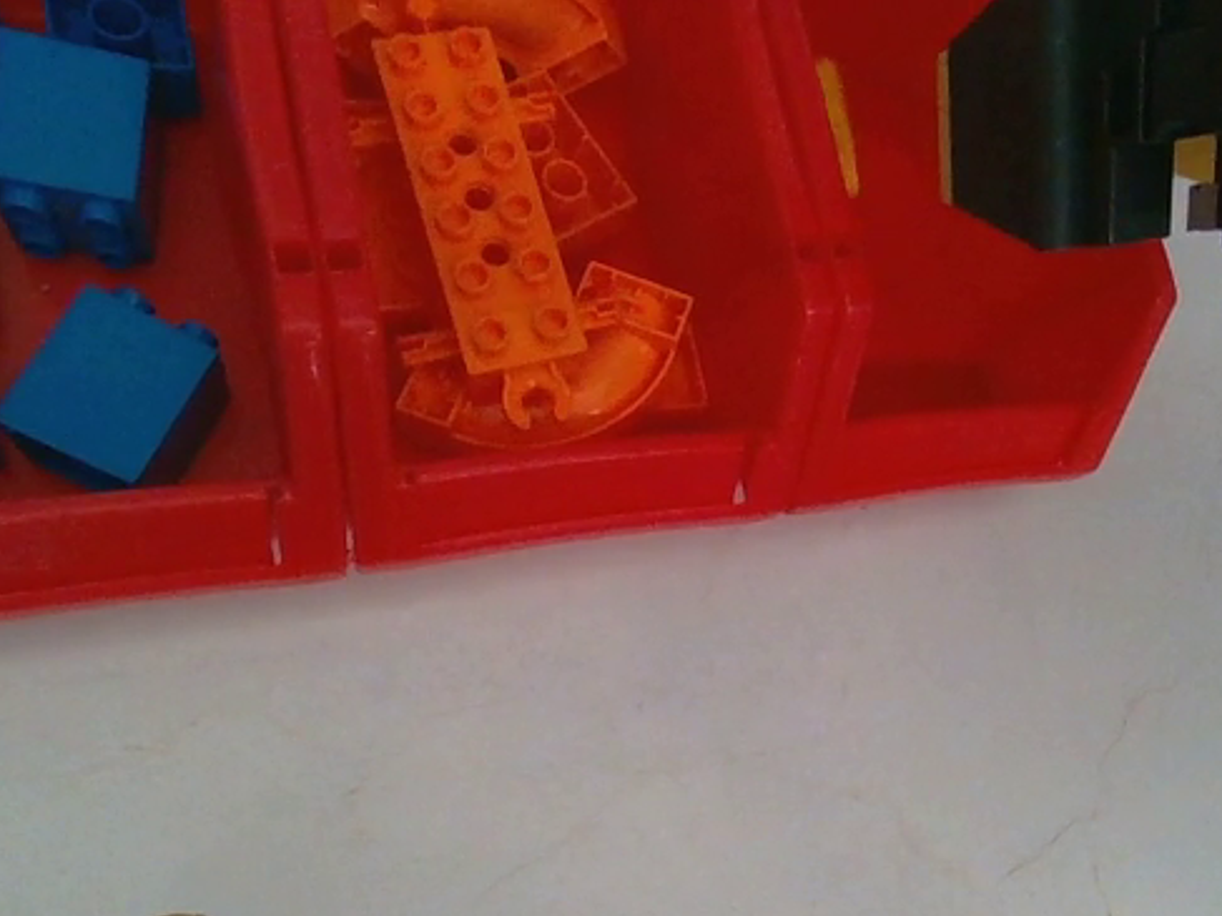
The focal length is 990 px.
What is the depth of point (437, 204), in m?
0.249
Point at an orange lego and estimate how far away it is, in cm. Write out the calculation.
Location: (488, 224)
Edges: (423, 212), (536, 179)
Size in pixels = √((536 - 423)² + (212 - 179)²) = 118 px
Physical size ≈ 3.1 cm
Depth = focal length · physical size / size in pixels = 990 · 3.1 / 118 = 26.0 cm
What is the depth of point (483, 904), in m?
0.263
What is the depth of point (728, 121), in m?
0.266
